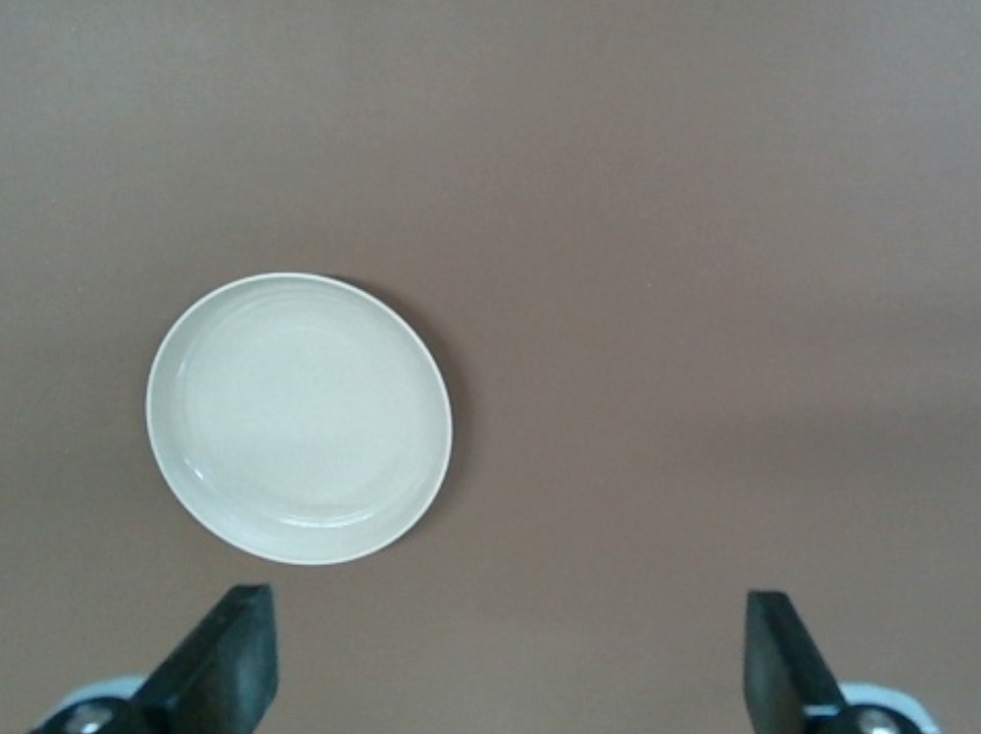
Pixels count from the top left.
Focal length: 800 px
Grasp planning: width of the plate? [cm] Digits only.
=> 19.6
What's the distance to the plate from the camera position? [cm] Digits only.
=> 53.6
